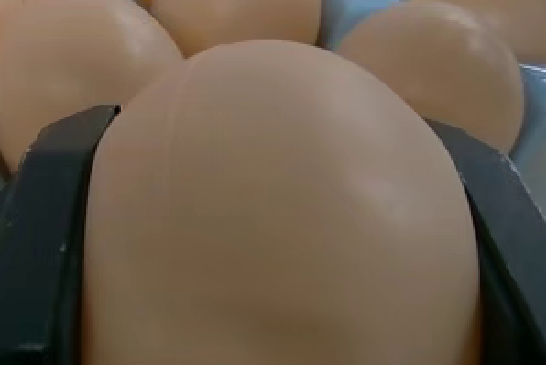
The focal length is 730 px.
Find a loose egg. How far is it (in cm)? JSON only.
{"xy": [277, 268], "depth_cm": 6.0}
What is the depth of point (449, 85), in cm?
13.3
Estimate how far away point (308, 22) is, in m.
0.17
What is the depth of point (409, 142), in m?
0.07
